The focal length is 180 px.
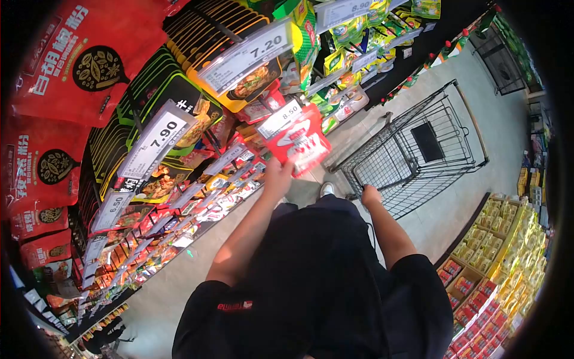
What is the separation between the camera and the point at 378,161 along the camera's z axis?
0.96 m

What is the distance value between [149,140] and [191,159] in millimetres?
382

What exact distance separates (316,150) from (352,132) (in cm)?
109.6

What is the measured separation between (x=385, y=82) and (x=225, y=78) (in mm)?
1194

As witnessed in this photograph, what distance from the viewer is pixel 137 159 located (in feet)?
0.49

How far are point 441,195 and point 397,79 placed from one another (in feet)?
3.71

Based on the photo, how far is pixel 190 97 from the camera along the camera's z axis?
0.713 feet

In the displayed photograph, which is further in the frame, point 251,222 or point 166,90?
point 251,222

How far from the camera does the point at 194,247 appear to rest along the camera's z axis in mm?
1535

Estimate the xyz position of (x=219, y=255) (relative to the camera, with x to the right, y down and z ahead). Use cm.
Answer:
(-14.5, 17.2, 40.4)

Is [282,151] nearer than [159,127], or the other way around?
[159,127]

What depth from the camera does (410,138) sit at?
882 millimetres

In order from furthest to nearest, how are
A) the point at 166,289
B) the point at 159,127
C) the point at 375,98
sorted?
the point at 166,289 > the point at 375,98 > the point at 159,127

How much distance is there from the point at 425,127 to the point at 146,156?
1128 millimetres

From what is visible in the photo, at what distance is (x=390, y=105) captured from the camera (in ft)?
4.24

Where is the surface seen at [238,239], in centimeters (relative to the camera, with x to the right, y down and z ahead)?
(-9.6, 13.0, 41.2)

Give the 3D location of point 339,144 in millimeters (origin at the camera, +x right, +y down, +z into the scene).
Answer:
(478, -311, 1386)

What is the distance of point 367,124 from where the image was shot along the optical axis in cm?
139.0

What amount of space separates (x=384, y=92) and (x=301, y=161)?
1027 millimetres

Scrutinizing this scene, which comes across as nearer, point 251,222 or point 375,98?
point 251,222

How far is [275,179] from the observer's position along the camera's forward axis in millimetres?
434

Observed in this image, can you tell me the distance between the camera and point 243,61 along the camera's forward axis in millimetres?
144

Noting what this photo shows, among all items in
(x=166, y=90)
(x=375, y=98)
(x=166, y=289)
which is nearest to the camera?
(x=166, y=90)
